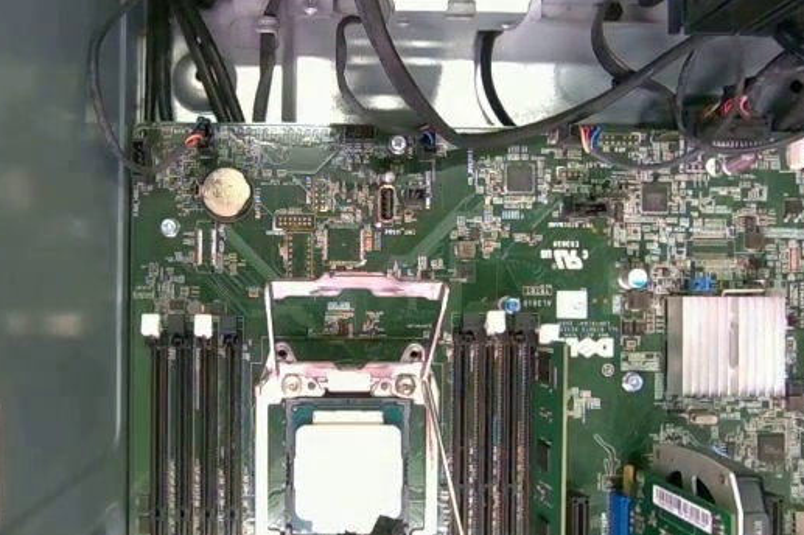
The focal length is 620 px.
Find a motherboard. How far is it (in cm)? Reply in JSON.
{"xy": [538, 355], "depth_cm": 25.0}
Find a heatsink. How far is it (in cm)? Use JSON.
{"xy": [725, 339], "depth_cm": 25.6}
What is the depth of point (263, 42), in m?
0.274
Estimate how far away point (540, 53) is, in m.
0.277
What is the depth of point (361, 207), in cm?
26.2
